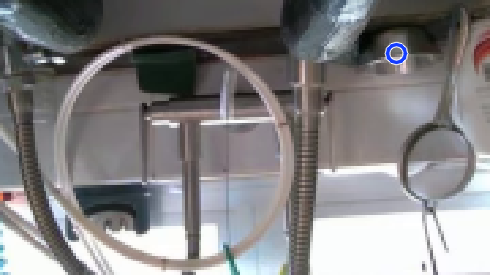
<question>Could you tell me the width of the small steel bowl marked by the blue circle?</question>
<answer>2.9 in.</answer>
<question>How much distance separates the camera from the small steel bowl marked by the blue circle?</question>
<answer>16.8 in.</answer>
